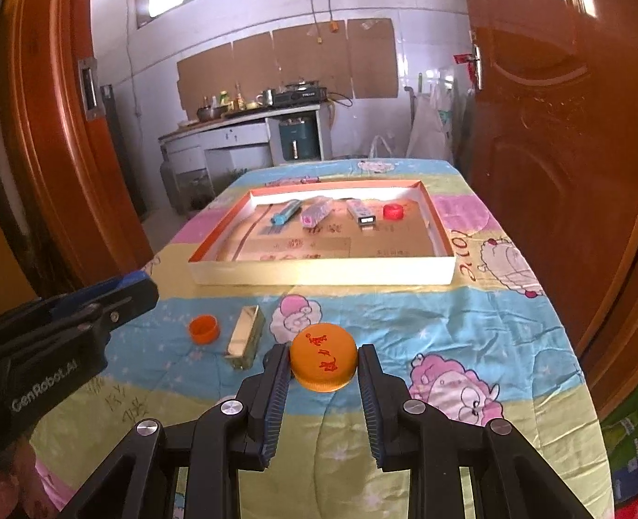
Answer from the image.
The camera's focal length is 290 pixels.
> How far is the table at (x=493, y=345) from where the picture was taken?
203 mm
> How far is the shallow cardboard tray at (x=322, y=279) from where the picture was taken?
296 mm
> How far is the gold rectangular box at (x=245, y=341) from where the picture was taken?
229 mm
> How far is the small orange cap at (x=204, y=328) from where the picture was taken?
260 mm
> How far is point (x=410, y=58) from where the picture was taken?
1659 mm
